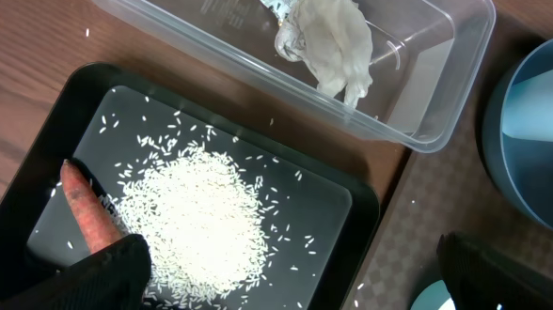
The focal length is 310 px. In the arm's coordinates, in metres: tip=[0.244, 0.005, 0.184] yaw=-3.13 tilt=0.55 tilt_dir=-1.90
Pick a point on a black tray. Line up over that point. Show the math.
Black tray: at (330, 209)
Spot straight below the gripper: (249, 188)
Error right in the image: about 0.079 m
Error up in the image: about -0.021 m
Image right, in the arm's axes = (cos(yaw), sin(yaw)) = (cos(-3.13), sin(-3.13)) = (-1.000, -0.012)
Image up, in the arm's axes = (-sin(yaw), cos(yaw)) = (0.012, -1.000)
Move = error right * image right + error up * image up = 0.079 * (-1.000, -0.012) + (-0.021) * (0.012, -1.000) = (-0.079, 0.020) m
Target = tip + move = (0.244, 0.005) + (-0.079, 0.020) = (0.165, 0.025) m
Length of the move = sqrt((-0.079)^2 + 0.020^2) = 0.081 m
Already lined up (within 0.02 m)? 0.081 >= 0.02, so no
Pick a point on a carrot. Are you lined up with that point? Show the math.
Carrot: at (100, 231)
Spot straight below the gripper: (249, 188)
Error right in the image: about -0.119 m
Error up in the image: about -0.032 m
Image right, in the arm's axes = (cos(yaw), sin(yaw)) = (cos(-3.13), sin(-3.13)) = (-1.000, -0.012)
Image up, in the arm's axes = (-sin(yaw), cos(yaw)) = (0.012, -1.000)
Move = error right * image right + error up * image up = -0.119 * (-1.000, -0.012) + (-0.032) * (0.012, -1.000) = (0.119, 0.033) m
Target = tip + move = (0.244, 0.005) + (0.119, 0.033) = (0.363, 0.038) m
Length of the move = sqrt(0.119^2 + 0.033^2) = 0.123 m
Lined up (within 0.02 m)? 0.123 >= 0.02, so no
